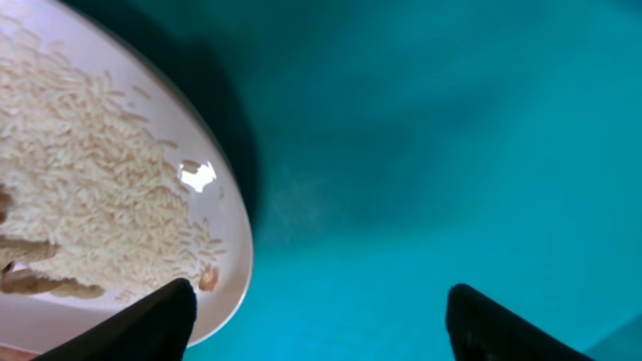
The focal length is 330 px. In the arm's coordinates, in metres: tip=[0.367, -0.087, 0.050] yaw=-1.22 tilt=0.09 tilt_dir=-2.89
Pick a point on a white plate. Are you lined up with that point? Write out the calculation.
White plate: at (43, 320)
Where the gripper would land: (320, 198)
Gap right in the picture ≈ -0.150 m
Gap up in the picture ≈ -0.079 m
Picture right, in the arm's axes = (cos(yaw), sin(yaw)) = (cos(-1.22), sin(-1.22)) = (0.344, -0.939)
Picture up, in the arm's axes = (-sin(yaw), cos(yaw)) = (0.939, 0.344)
Move = gap right × picture right + gap up × picture up = -0.150 × (0.344, -0.939) + (-0.079) × (0.939, 0.344) = (-0.126, 0.114) m
New position = tip + move = (0.367, -0.087) + (-0.126, 0.114) = (0.241, 0.027) m
Length of the move = √((-0.126)² + 0.114²) = 0.170 m
Lined up (within 0.02 m)? 0.170 ≥ 0.02, so no
